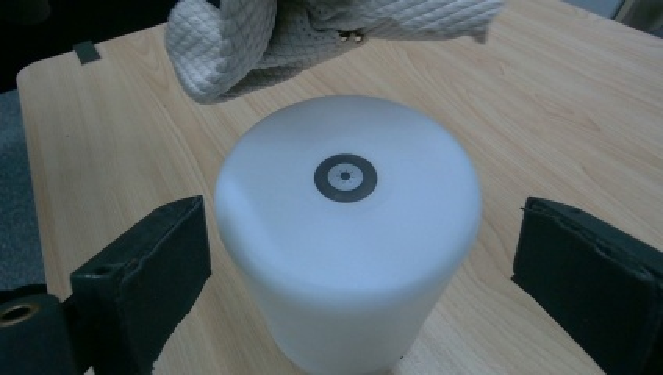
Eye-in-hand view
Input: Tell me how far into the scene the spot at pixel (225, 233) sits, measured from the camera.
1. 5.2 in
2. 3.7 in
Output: 2. 3.7 in
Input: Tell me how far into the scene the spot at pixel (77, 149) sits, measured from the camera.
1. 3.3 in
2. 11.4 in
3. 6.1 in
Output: 2. 11.4 in
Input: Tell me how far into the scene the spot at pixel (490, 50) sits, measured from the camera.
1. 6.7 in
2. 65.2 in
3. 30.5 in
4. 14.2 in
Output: 4. 14.2 in
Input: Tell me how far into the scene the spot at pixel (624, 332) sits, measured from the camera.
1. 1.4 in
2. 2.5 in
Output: 2. 2.5 in
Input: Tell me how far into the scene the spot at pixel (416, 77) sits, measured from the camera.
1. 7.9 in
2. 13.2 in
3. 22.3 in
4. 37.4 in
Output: 2. 13.2 in
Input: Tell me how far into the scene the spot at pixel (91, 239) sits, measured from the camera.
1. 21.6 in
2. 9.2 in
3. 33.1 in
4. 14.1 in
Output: 2. 9.2 in
